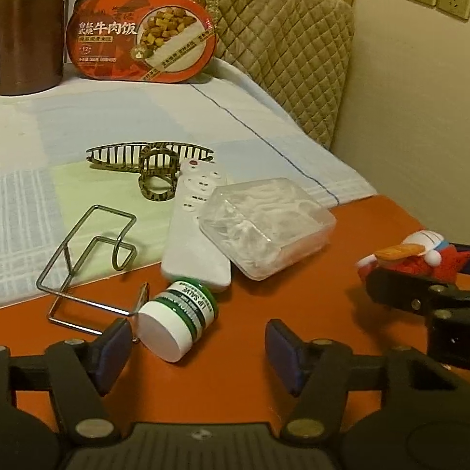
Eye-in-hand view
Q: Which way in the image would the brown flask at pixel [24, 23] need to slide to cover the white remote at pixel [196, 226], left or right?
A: Right
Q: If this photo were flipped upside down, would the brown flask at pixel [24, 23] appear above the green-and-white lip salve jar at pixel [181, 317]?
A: No
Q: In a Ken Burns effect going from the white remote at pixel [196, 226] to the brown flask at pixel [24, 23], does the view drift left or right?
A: Left
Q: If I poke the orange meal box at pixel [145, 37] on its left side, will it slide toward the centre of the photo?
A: Yes
